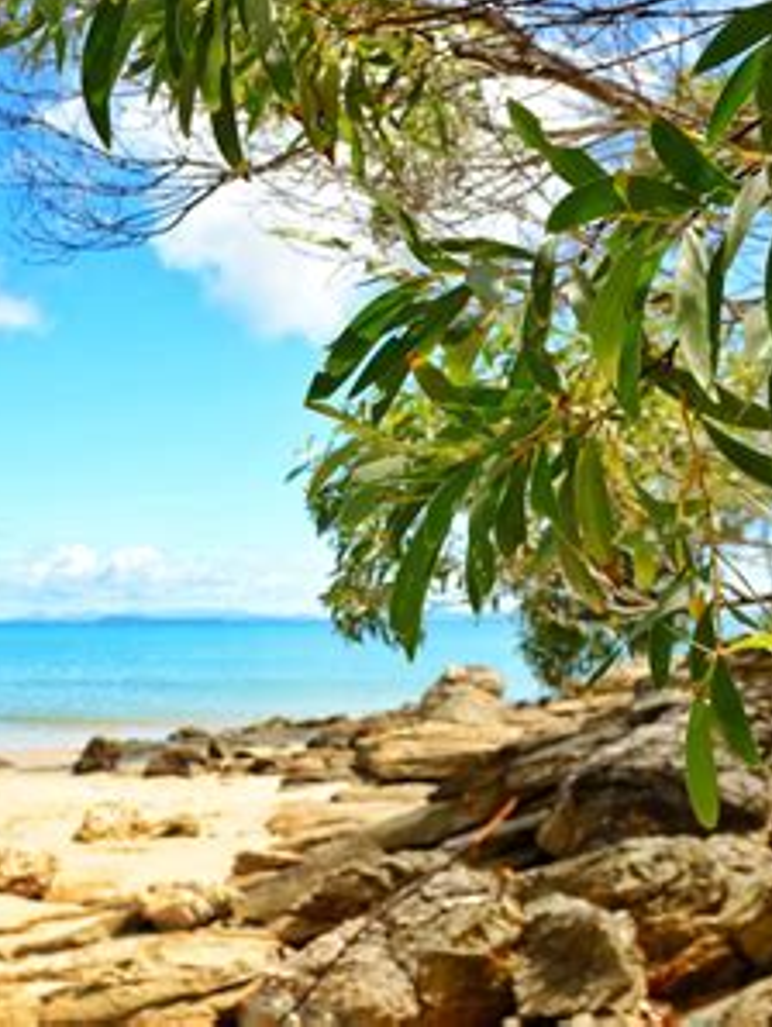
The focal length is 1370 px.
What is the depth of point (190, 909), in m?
5.205
